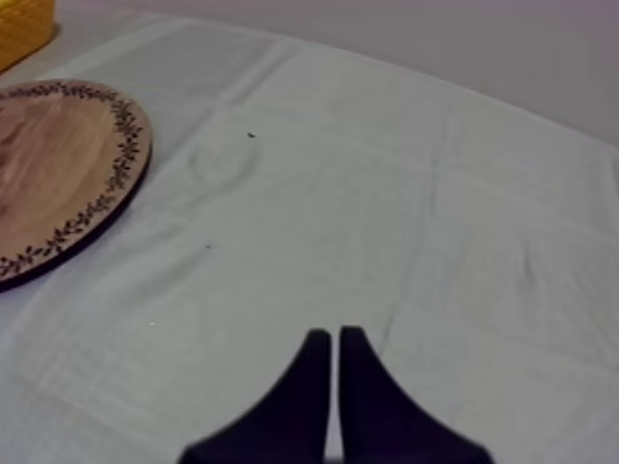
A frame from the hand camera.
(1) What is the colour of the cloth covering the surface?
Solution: White or pale grey
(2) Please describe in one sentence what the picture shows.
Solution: The picture shows the dark jaws of a gripper over a creased white cloth, with part of a round brown board with a dark leafy border at the left and the corner of a yellow object at the upper left.
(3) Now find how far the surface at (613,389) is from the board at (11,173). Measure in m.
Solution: 0.507 m
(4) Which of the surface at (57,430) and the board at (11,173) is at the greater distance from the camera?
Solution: the board at (11,173)
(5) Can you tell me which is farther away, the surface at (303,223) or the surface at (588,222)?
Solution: the surface at (588,222)
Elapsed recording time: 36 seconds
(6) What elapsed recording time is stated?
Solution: The stated elapsed recording time is 36 seconds.
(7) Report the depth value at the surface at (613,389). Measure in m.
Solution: 0.292 m
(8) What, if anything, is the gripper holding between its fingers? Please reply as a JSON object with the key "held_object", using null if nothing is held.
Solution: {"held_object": null}
